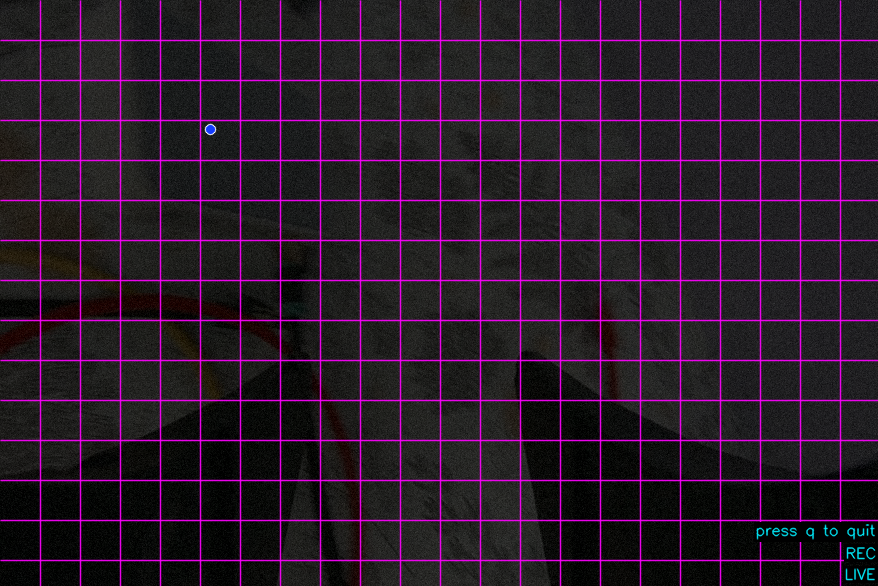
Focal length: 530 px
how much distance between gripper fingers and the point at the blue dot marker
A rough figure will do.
4 inches
